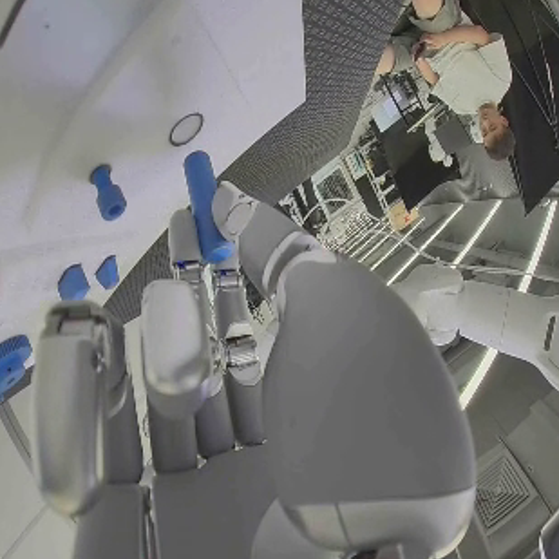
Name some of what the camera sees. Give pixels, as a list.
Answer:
- blue peg (205, 208)

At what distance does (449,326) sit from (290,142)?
1.221 feet

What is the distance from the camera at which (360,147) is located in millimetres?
2619

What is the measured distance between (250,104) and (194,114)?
0.050 metres

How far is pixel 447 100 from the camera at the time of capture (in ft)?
3.448

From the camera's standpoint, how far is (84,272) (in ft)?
0.478

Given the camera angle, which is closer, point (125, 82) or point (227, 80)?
point (125, 82)

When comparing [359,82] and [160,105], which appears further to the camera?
[359,82]

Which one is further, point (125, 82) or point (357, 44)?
point (357, 44)

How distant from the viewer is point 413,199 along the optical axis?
2346 mm

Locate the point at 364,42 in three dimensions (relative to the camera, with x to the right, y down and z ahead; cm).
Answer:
(7.5, -16.8, 17.0)

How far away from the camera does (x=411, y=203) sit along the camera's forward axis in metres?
2.354

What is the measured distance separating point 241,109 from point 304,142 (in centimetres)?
19.0

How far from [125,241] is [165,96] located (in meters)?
0.122

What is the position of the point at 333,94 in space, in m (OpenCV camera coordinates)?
(0.060, -0.165, 0.239)

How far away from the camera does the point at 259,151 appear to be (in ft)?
0.815

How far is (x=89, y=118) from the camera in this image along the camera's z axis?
0.072 m

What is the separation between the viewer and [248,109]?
0.527 ft
